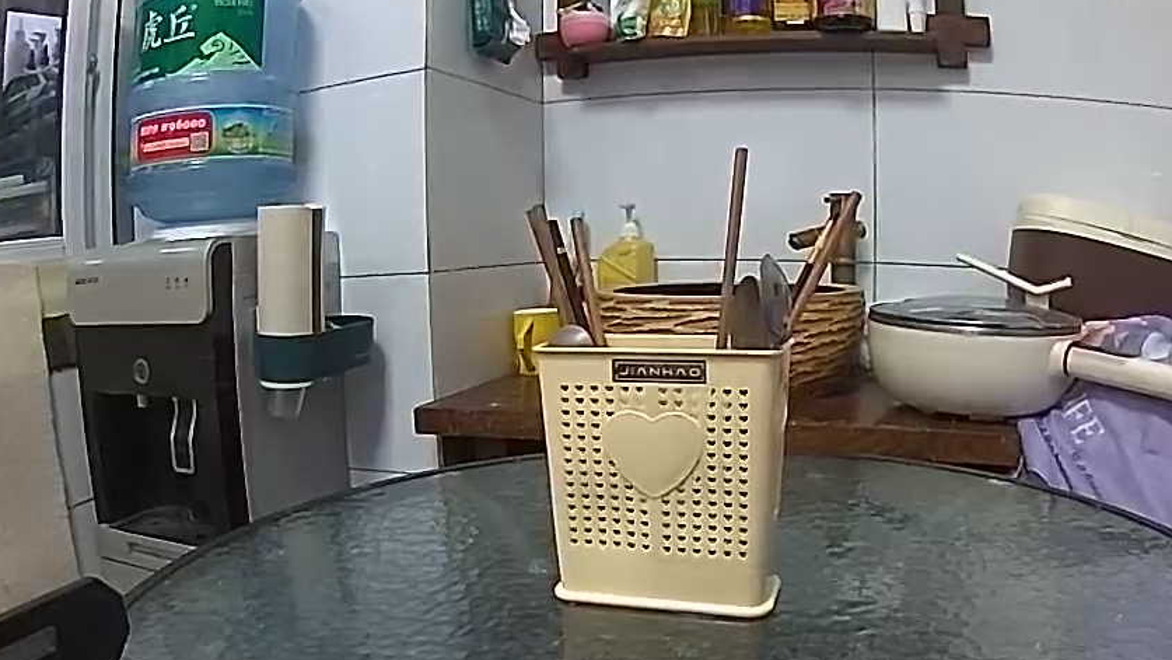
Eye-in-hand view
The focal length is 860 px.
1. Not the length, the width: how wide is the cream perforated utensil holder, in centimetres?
roughly 13.4cm
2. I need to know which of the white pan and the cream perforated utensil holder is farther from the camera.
the white pan
